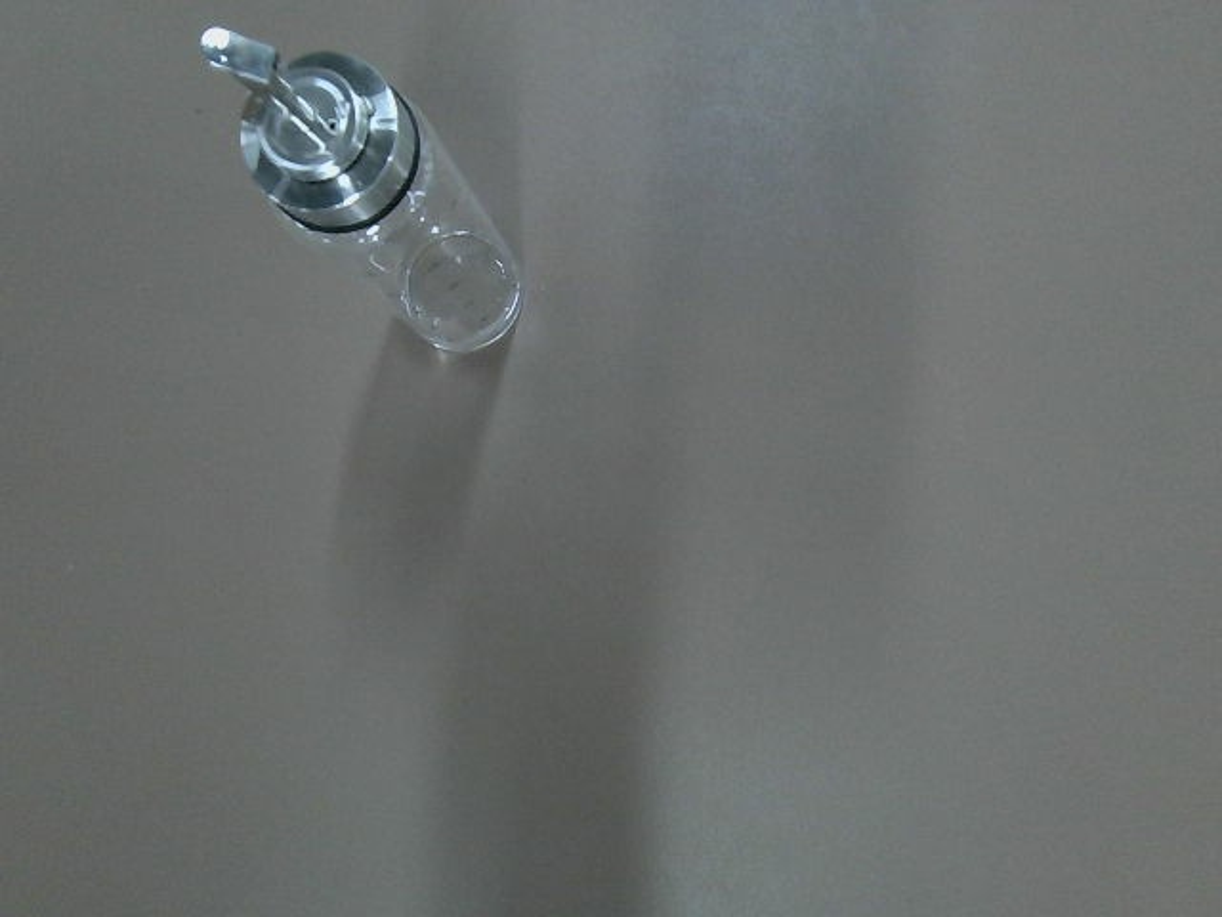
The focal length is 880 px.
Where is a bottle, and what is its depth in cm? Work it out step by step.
Location: (358, 172)
Edge pixels: (292, 228), (431, 127)
Size in the image = sqrt((431 - 292)^2 + (228 - 127)^2) = 172 px
Actual size: about 5.5 cm
Depth = focal length * actual size / size in the image = 880 * 5.5 / 172 = 28.1 cm
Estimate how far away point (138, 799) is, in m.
0.421
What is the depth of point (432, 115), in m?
0.441
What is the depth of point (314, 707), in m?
0.417
